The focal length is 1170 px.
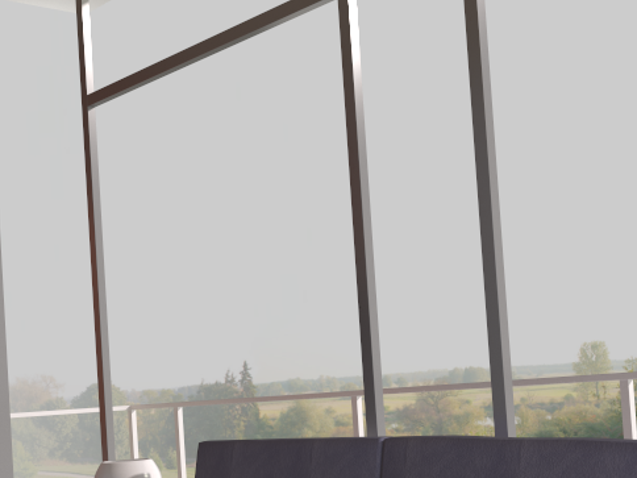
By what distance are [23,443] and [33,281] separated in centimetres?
311

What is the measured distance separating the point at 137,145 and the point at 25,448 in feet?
20.4

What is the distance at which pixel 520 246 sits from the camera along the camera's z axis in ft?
75.0

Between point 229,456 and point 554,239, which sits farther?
point 554,239

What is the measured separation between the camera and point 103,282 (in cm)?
501

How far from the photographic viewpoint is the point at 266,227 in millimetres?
22821

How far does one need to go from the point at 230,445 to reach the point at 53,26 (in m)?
20.9

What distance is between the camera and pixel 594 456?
248 centimetres

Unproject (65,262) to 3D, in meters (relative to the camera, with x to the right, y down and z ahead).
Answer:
(-4.89, 0.47, 22.68)

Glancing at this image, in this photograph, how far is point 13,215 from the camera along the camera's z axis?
22.8 metres

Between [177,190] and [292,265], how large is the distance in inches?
105

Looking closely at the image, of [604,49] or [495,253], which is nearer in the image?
[495,253]

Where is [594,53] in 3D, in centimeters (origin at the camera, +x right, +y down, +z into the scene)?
(545, -365, 2339)

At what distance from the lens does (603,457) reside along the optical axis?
8.08 ft

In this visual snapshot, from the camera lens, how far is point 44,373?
22385 millimetres

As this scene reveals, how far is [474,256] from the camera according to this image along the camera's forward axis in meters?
22.8

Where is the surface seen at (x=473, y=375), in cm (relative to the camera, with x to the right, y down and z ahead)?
(301, 266, 2250)

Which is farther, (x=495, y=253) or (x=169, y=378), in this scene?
(x=169, y=378)

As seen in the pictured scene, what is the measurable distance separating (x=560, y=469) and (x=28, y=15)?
72.8 ft

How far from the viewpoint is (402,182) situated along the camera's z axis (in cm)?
2298

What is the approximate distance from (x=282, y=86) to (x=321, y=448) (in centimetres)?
2035
